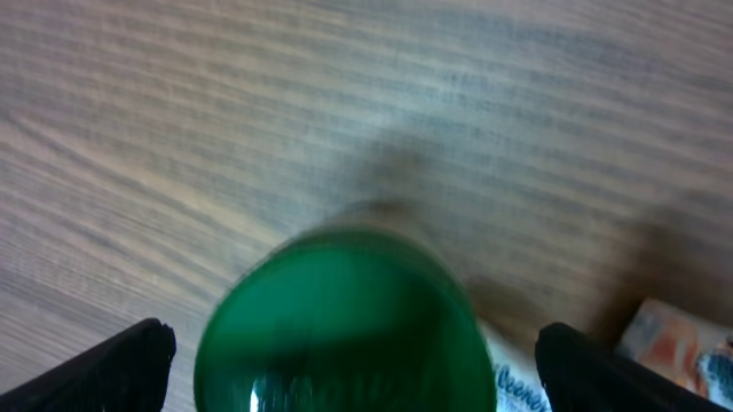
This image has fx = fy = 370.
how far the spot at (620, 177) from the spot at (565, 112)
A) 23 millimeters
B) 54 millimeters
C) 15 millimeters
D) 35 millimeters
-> D) 35 millimeters
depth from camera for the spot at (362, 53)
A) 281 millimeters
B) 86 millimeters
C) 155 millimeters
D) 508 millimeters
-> C) 155 millimeters
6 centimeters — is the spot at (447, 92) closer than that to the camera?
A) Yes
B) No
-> B) No
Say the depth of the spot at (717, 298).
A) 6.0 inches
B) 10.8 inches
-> A) 6.0 inches
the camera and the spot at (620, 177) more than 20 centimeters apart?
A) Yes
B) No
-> B) No
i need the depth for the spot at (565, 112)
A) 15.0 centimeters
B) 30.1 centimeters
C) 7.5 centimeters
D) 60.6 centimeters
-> A) 15.0 centimeters
